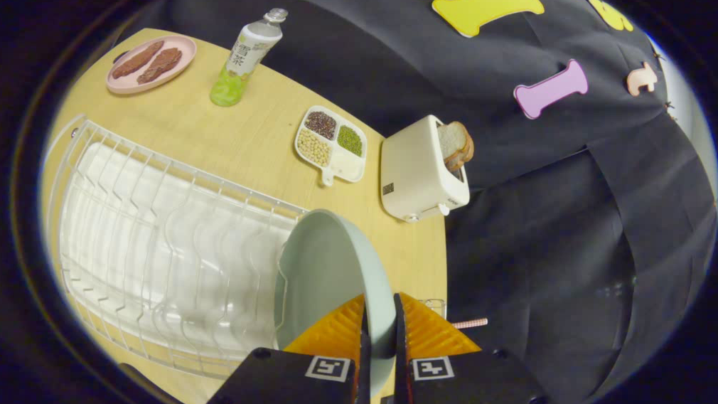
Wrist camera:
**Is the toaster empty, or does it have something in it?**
It has bread in it.

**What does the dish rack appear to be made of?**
The dish rack appears to be made of white-coated wire.

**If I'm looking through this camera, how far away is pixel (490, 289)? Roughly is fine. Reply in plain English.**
It's 28in away.

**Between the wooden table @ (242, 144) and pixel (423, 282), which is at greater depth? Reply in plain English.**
It would be pixel (423, 282).

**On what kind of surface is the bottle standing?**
The bottle is standing on a light, wood-coloured tabletop.

